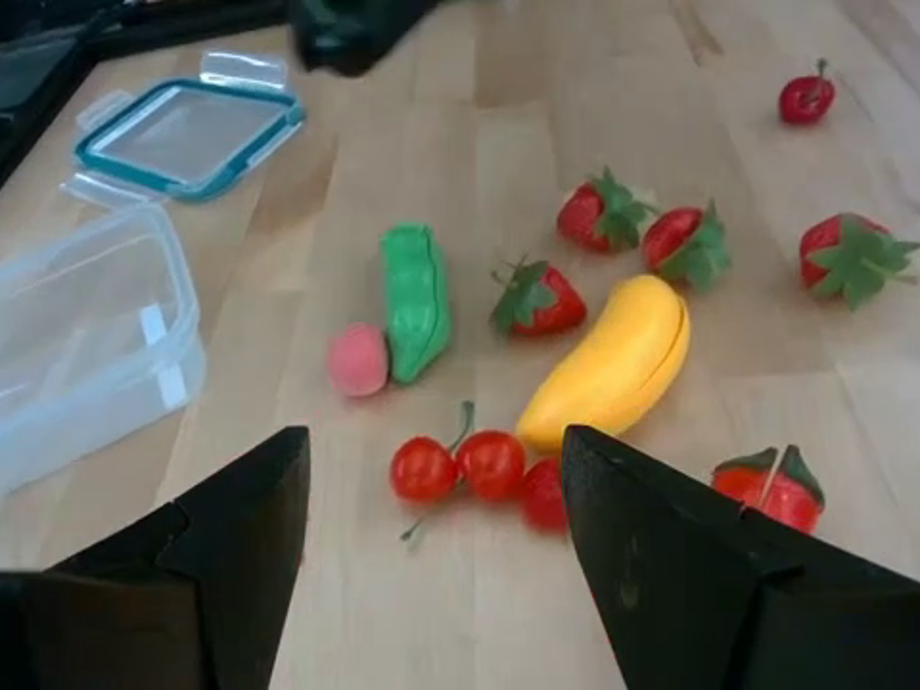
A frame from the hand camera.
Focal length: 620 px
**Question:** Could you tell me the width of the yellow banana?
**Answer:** Somewhere near 3.5 centimeters.

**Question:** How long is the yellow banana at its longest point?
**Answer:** Maybe 8.1 centimeters.

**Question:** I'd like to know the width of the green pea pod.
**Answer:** About 2.7 centimeters, judging by the image.

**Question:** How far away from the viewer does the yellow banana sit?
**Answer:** Roughly 22.6 centimeters.

